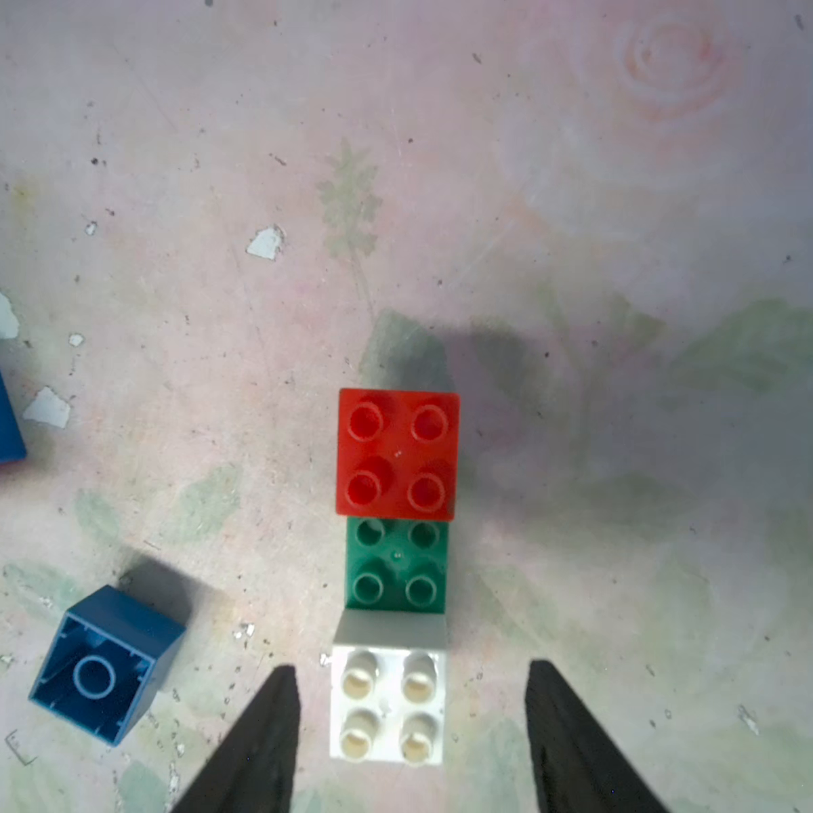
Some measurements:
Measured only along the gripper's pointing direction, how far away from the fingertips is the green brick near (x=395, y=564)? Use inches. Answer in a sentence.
In the pointing direction, the distance still to close between the jaws and the green brick near (x=395, y=564) is 1.6 inches.

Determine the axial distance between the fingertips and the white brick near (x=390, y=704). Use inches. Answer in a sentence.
Counting only the direction the gripper points, the white brick near (x=390, y=704) is ahead of the jaw tips by 0.5 inches.

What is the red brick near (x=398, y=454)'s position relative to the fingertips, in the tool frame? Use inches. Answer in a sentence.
Getting the fingertips onto the red brick near (x=398, y=454) requires moving 0.0 inches to the left, 1.1 inches up and 1.5 inches forward.

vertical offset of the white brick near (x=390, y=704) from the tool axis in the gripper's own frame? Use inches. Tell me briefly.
Shift 1.1 inches down.

